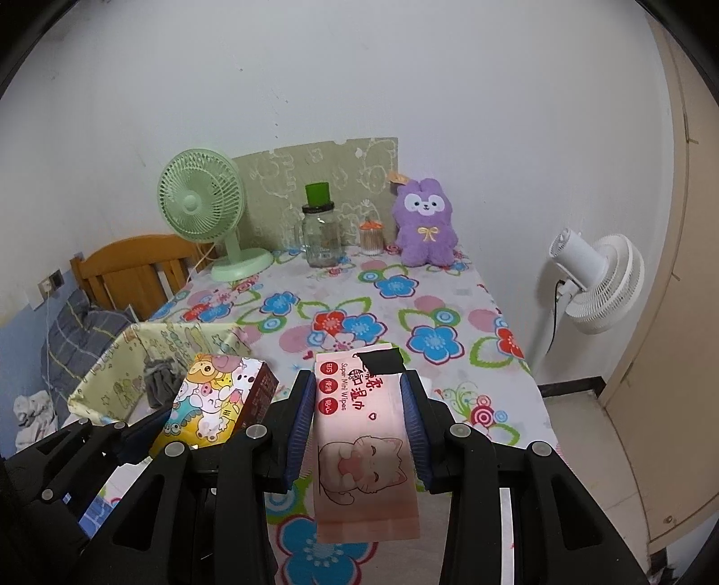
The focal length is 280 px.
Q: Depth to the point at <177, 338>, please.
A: Roughly 28.9 cm
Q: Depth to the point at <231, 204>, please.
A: Roughly 49.8 cm
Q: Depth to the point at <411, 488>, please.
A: Roughly 8.7 cm
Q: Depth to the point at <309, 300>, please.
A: Roughly 49.9 cm
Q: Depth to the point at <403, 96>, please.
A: Roughly 51.4 cm
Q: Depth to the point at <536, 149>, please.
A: Roughly 52.8 cm
